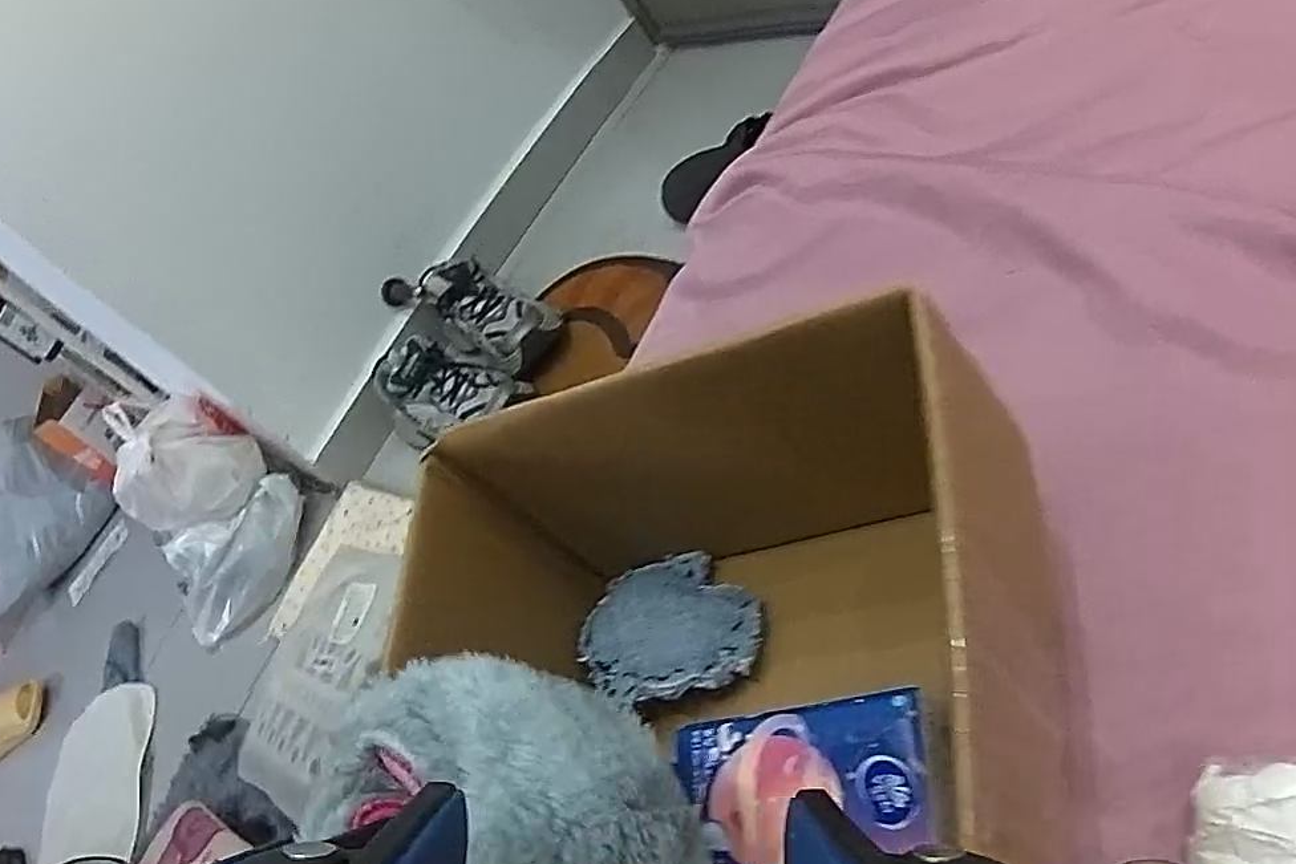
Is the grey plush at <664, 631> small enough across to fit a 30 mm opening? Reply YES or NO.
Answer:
NO
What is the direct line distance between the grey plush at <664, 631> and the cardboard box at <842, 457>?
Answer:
77 mm
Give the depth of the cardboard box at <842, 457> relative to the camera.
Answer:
272 mm
